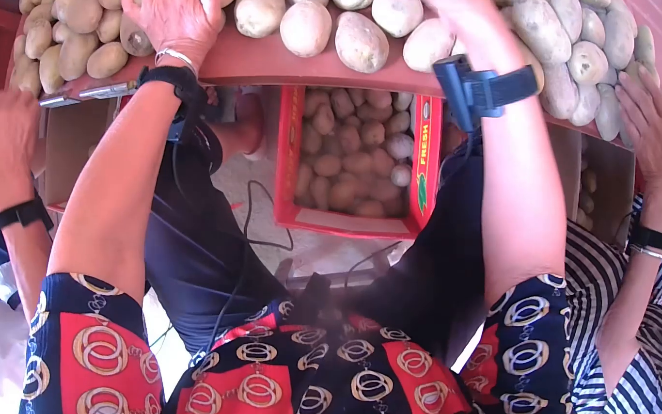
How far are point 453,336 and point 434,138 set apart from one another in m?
0.319

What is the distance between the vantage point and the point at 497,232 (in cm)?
23.2

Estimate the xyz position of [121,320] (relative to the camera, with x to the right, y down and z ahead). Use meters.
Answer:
(-0.126, 0.072, 0.142)

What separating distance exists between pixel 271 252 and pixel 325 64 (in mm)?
560

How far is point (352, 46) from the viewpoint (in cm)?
25.6

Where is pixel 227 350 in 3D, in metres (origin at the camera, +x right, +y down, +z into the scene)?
(-0.091, 0.134, 0.243)

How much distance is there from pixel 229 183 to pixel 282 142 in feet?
1.008

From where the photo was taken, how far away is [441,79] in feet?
0.804

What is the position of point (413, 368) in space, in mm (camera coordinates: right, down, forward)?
(81, 147, 239)

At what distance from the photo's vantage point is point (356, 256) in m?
0.760

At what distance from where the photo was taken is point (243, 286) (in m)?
0.373

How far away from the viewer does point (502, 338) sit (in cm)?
19.6

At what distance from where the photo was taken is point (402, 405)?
0.635 ft

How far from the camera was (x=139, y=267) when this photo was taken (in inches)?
7.27

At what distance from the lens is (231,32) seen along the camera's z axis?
28.4 centimetres

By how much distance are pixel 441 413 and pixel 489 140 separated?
0.734 ft
